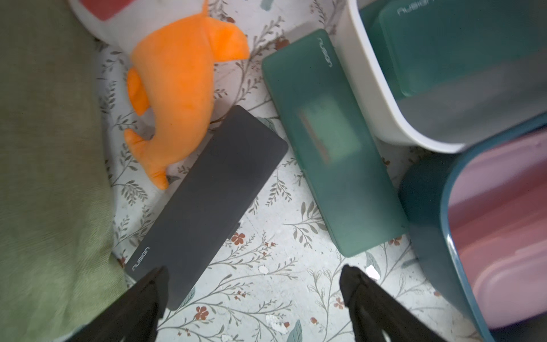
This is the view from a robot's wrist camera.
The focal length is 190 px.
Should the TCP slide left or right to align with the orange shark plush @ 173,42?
left
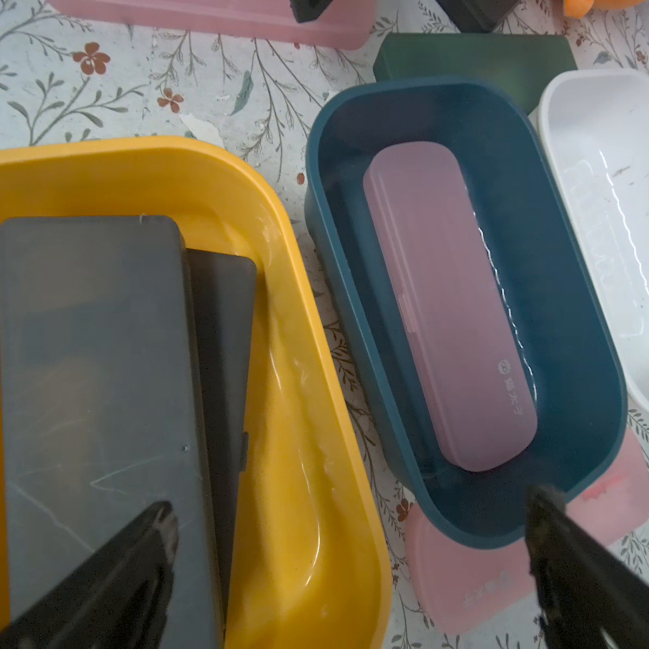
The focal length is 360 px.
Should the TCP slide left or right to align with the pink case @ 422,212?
right
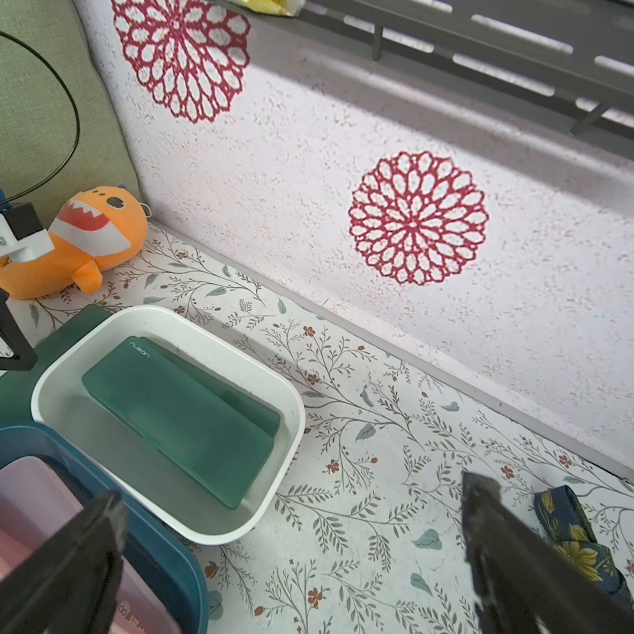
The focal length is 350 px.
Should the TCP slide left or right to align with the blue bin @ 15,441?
left
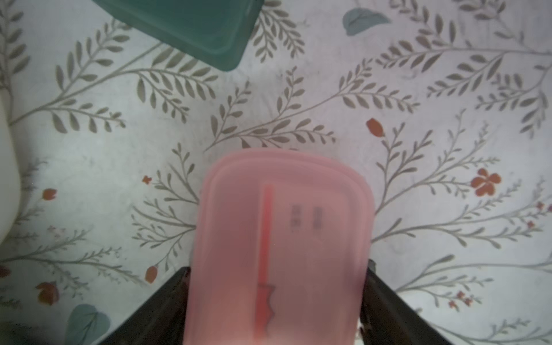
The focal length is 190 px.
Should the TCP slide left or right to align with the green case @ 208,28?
left
